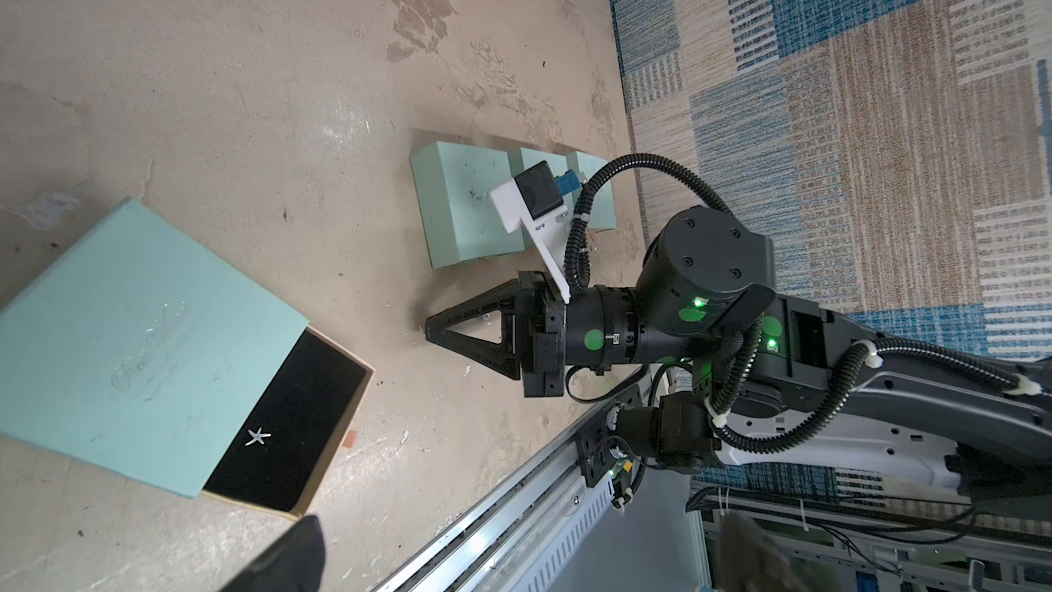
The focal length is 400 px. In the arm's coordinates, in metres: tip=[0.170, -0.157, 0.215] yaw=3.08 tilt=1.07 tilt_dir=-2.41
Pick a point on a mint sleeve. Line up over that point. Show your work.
Mint sleeve: at (124, 337)
Where the gripper would land: (247, 456)
Offset right in the image ≈ -0.054 m
Offset up in the image ≈ 0.050 m
Image right, in the arm's axes = (cos(yaw), sin(yaw)) = (cos(3.08), sin(3.08)) = (-0.998, 0.062)
Image up, in the arm's axes = (-sin(yaw), cos(yaw)) = (-0.062, -0.998)
Move = offset right × image right + offset up × image up = -0.054 × (-0.998, 0.062) + 0.050 × (-0.062, -0.998) = (0.051, -0.053) m
Goal = tip + move = (0.170, -0.157) + (0.051, -0.053) = (0.221, -0.210) m
Length of the move = √(0.051² + (-0.053)²) = 0.074 m
Lined up before the move (within 0.02 m)? 0.074 ≥ 0.02, so no
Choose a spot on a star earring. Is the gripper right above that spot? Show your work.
Star earring: at (257, 436)
Where the gripper would land: (247, 456)
Offset right in the image ≈ 0.003 m
Offset up in the image ≈ 0.009 m
Image right, in the arm's axes = (cos(yaw), sin(yaw)) = (cos(3.08), sin(3.08)) = (-0.998, 0.062)
Image up, in the arm's axes = (-sin(yaw), cos(yaw)) = (-0.062, -0.998)
Move = offset right × image right + offset up × image up = 0.003 × (-0.998, 0.062) + 0.009 × (-0.062, -0.998) = (-0.004, -0.009) m
Goal = tip + move = (0.170, -0.157) + (-0.004, -0.009) = (0.166, -0.166) m
Length of the move = √((-0.004)² + (-0.009)²) = 0.010 m
Lined up (within 0.02 m)? 0.010 < 0.02, so yes
